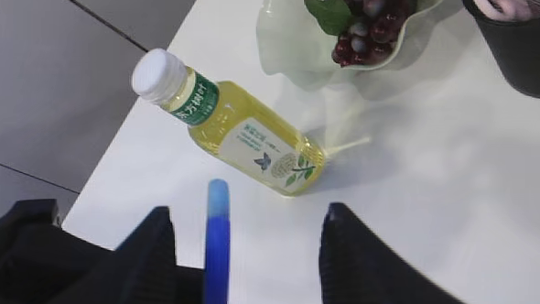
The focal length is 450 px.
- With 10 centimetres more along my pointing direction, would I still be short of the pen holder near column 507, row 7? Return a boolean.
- true
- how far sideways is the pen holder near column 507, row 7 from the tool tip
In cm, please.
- right: 18.2 centimetres
